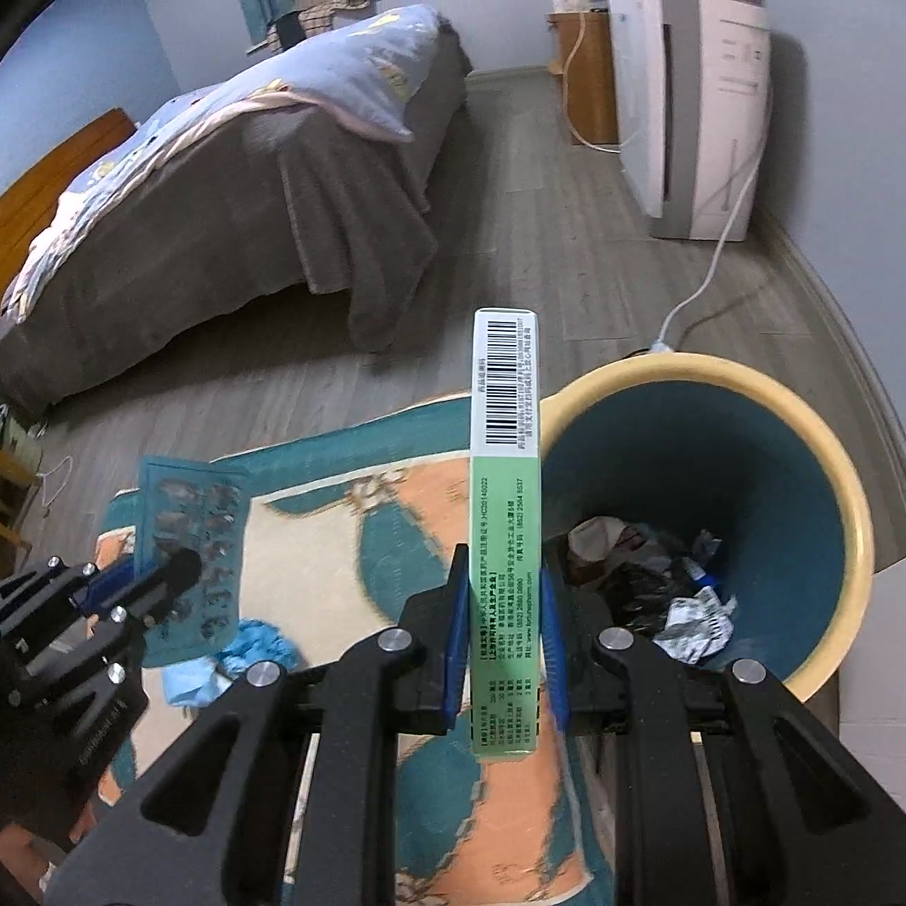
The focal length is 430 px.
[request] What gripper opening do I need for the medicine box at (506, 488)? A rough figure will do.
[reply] roughly 18 millimeters
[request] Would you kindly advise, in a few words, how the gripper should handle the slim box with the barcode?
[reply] Grip it gently, avoiding crushing it.
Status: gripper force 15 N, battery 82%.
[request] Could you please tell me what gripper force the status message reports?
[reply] It is 15 N.
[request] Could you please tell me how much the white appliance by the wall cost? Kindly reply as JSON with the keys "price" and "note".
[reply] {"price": null, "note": "Sorry, the price can't be told from the photo."}
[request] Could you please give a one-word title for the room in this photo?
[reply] Bedroom
